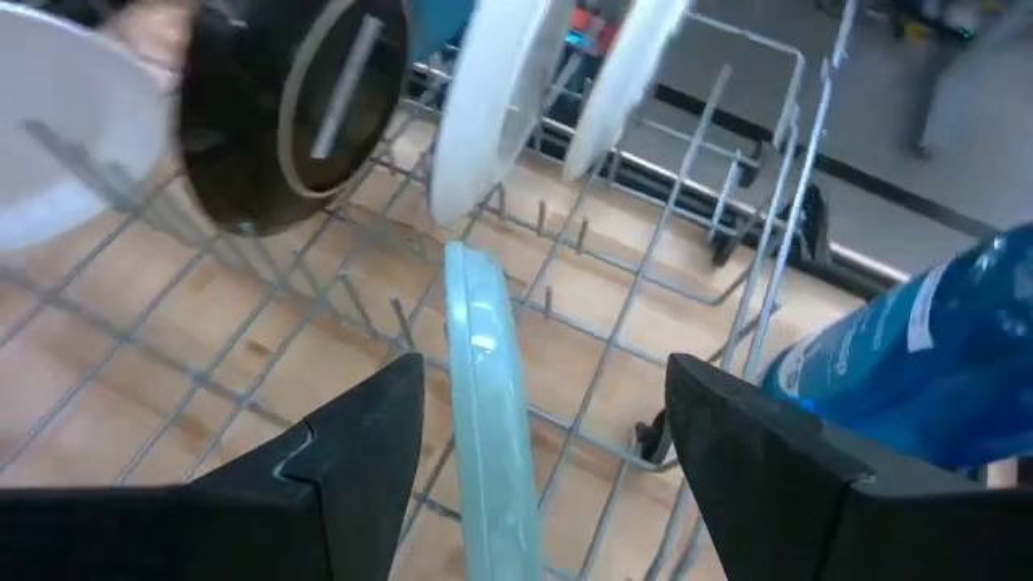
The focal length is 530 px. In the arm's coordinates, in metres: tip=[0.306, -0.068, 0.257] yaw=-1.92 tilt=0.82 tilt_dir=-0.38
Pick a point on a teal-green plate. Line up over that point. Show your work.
Teal-green plate: pixel (493, 426)
Going straight down, the gripper lands at: (518, 493)
Offset right in the picture ≈ -0.015 m
Offset up in the picture ≈ -0.001 m
Picture right, in the arm's axes = (cos(yaw), sin(yaw)) = (cos(-1.92), sin(-1.92)) = (-0.342, -0.940)
Picture up, in the arm's axes = (-sin(yaw), cos(yaw)) = (0.940, -0.342)
Move = offset right × picture right + offset up × picture up = -0.015 × (-0.342, -0.940) + (-0.001) × (0.940, -0.342) = (0.004, 0.014) m
Goal = tip + move = (0.306, -0.068) + (0.004, 0.014) = (0.310, -0.054) m
Length of the move = √(0.004² + 0.014²) = 0.015 m
Already lined up (within 0.02 m)? 0.015 < 0.02, so yes
